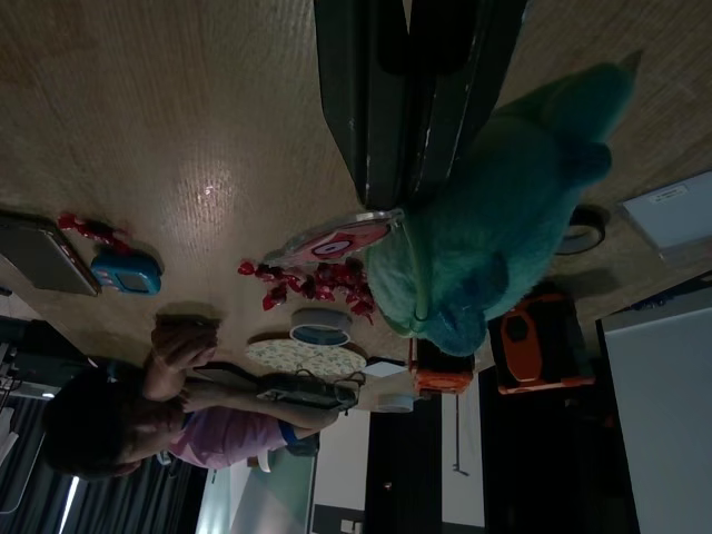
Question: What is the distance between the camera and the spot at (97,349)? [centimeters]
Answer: 77.1 centimeters

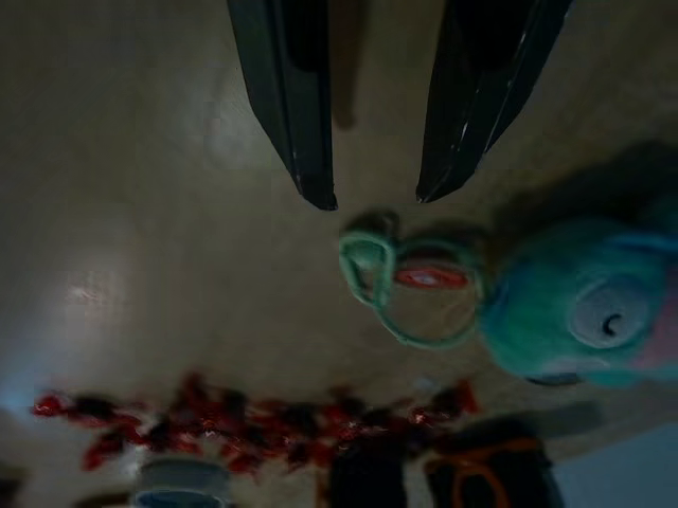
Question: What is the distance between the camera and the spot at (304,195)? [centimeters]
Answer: 10.0 centimeters

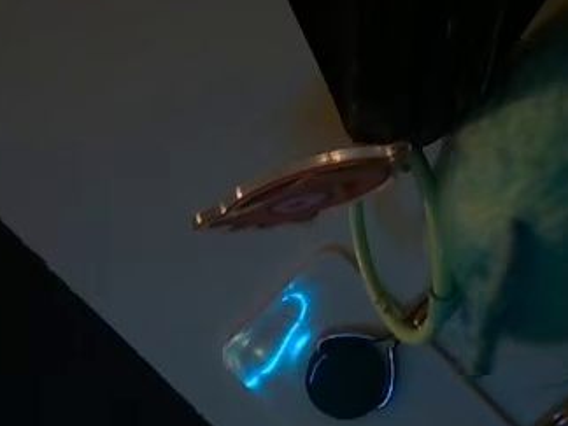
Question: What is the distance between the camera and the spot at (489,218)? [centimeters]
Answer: 8.8 centimeters

